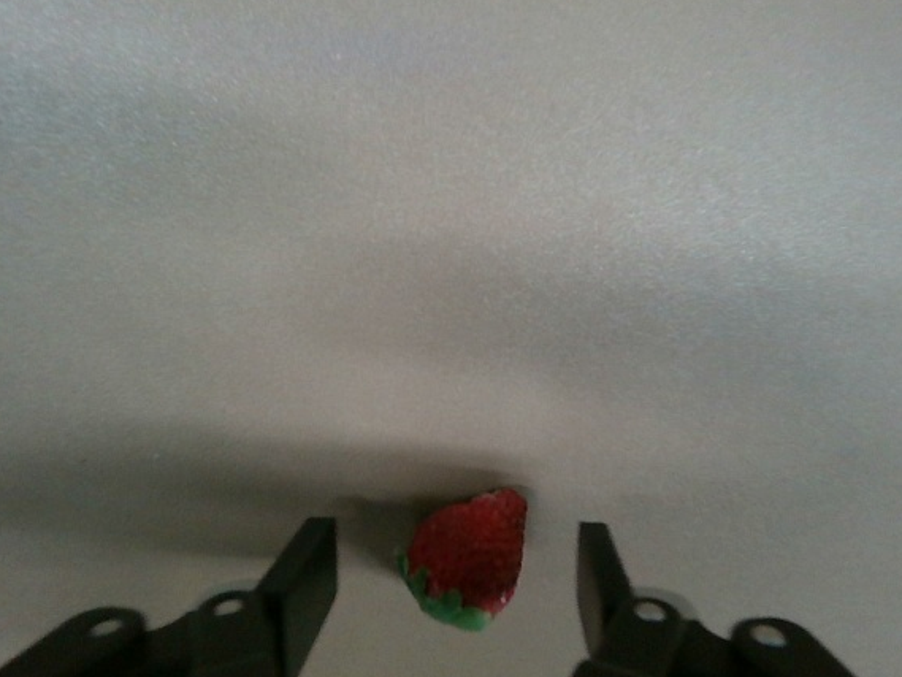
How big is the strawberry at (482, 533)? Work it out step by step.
Real size ≈ 3.7 cm
Endpoints: (431, 615), (510, 489)
Apparent size = √((510 - 431)² + (615 - 489)²) = 149 px
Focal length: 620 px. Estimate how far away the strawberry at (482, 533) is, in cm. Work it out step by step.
Depth = focal length · real size / apparent size = 620 · 3.7 / 149 = 15.4 cm
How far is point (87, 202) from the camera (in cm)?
13.8
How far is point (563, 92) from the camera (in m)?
0.149
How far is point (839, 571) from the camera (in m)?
0.197
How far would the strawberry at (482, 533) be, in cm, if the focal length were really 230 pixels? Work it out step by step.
Depth = focal length · real size / apparent size = 230 · 3.7 / 149 = 5.7 cm
